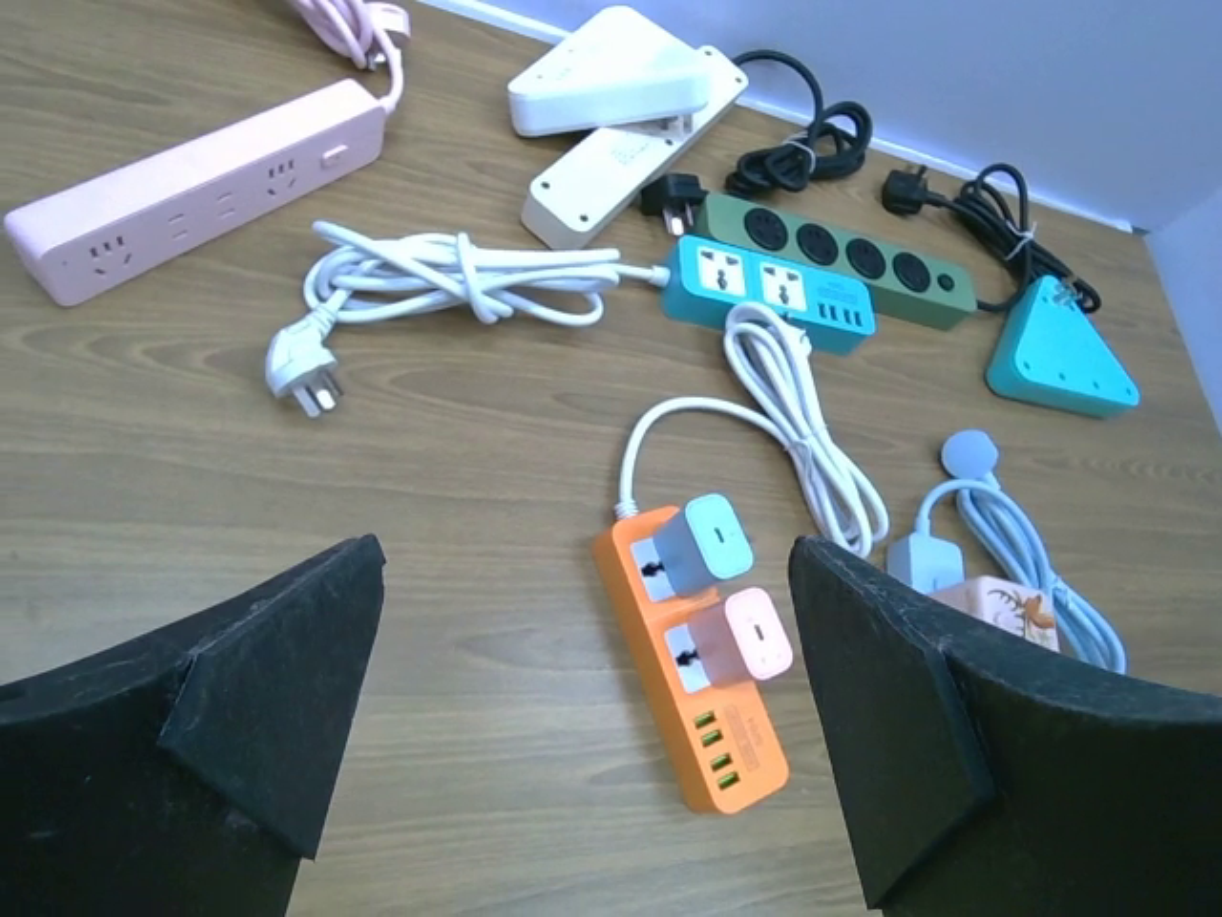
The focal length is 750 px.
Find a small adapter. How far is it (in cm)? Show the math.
Location: (621, 71)
Opposite edges: (511, 80), (699, 54)
Apparent size = √((699 − 511)² + (80 − 54)²) = 190 px
True size ≈ 12.8 cm
Distance = focal length × true size / apparent size = 750 × 12.8 / 190 = 50.5 cm
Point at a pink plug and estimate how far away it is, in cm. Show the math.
Location: (739, 639)
Opposite edges: (699, 658), (782, 623)
Apparent size = √((782 − 699)² + (658 − 623)²) = 90 px
True size ≈ 4.7 cm
Distance = focal length × true size / apparent size = 750 × 4.7 / 90 = 39.2 cm
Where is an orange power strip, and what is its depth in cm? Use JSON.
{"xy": [722, 746], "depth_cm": 37.8}
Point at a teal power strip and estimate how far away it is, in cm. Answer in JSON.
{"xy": [715, 276], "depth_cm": 49.8}
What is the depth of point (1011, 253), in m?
0.675
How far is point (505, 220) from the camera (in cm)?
48.6
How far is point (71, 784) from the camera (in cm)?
6.5
